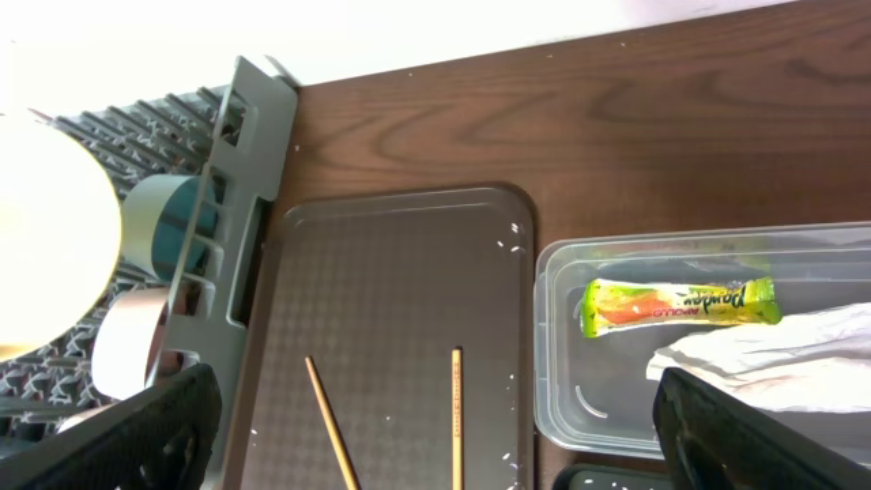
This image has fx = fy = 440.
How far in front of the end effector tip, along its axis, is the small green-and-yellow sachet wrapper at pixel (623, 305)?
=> About 21.7 cm, forward only.
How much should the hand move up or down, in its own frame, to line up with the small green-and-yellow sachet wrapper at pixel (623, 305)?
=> It's 11.3 cm down.
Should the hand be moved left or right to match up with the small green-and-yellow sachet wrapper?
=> The answer is right.
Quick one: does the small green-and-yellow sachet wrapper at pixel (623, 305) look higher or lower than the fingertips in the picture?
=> In the picture, the small green-and-yellow sachet wrapper at pixel (623, 305) appears higher than the fingertips.
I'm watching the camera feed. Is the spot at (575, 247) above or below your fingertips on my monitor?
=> In the image, the spot at (575, 247) is above the fingertips.
